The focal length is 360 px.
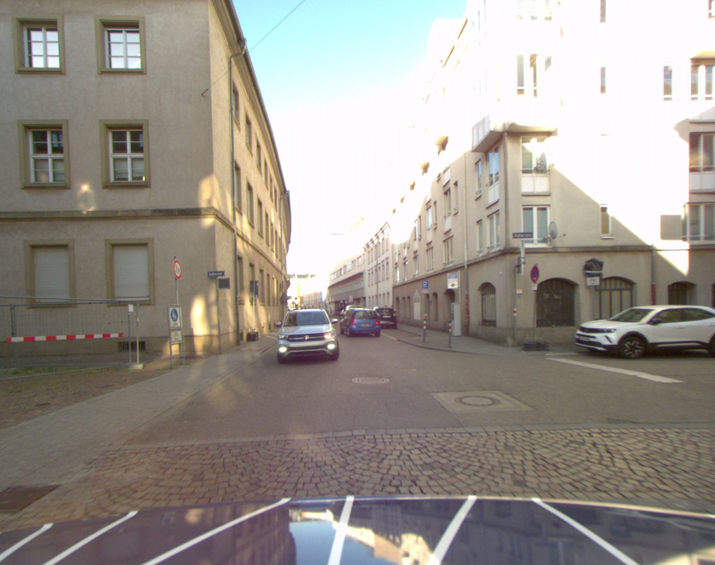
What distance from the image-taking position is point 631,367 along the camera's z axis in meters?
9.91

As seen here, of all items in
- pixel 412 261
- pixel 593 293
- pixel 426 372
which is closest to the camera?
pixel 426 372

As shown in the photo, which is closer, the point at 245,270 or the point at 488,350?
the point at 488,350

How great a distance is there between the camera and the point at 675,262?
1396 cm

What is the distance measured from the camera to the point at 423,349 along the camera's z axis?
14.0 meters

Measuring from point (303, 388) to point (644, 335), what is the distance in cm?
985

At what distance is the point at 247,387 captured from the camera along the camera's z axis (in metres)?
7.85

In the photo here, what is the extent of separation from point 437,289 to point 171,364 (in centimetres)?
1533

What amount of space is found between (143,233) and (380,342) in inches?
418

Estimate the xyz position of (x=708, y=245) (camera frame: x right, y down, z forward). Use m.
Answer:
(13.25, -1.33, 14.13)

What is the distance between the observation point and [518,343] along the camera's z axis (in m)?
13.4

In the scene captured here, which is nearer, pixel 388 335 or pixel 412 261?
pixel 388 335

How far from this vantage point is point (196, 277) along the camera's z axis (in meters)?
12.9

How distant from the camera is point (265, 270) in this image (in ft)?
76.7

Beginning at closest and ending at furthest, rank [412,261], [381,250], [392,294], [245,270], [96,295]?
1. [96,295]
2. [245,270]
3. [412,261]
4. [392,294]
5. [381,250]

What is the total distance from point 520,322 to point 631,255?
482cm

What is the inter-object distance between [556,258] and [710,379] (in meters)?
6.53

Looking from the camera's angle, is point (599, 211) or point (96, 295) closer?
point (96, 295)

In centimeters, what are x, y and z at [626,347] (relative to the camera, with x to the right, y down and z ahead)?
(771, 190, 1041)

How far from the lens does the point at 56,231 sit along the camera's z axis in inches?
503

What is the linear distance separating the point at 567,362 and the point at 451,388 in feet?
19.2

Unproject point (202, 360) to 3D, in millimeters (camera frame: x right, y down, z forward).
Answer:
(-5359, 2696, 12154)

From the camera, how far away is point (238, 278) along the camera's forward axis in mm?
17001
